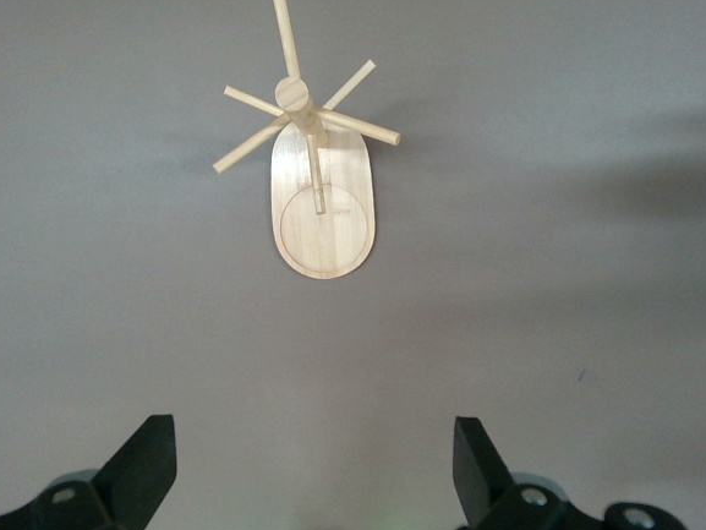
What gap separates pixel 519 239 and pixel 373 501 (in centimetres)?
44.0

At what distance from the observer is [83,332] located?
668 millimetres

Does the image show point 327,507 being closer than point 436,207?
No

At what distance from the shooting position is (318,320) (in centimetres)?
66.7

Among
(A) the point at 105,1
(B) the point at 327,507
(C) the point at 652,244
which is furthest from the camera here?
(B) the point at 327,507

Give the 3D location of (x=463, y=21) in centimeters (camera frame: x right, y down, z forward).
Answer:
(14.2, -31.4, 61.1)

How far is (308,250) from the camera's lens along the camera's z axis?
0.644 meters

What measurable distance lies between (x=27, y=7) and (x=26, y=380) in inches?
20.09

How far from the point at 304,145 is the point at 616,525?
57.9 cm

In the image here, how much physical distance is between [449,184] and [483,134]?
0.079 meters

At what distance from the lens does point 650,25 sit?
2.010 feet

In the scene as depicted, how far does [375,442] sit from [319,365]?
0.468ft

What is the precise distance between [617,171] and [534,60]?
0.186 meters

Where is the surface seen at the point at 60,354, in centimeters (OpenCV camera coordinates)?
(-42.3, 12.9, 67.2)

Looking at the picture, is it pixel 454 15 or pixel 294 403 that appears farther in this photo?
pixel 294 403

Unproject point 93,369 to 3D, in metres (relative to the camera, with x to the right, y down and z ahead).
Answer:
(-0.376, 0.151, 0.676)

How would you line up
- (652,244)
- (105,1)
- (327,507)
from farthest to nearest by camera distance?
(327,507)
(652,244)
(105,1)

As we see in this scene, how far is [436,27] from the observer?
2.007 ft

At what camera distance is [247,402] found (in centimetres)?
68.4

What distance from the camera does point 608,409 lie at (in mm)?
688

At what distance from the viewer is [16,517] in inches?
4.05

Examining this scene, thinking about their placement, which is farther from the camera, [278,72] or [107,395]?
[107,395]

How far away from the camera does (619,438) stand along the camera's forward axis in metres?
0.695
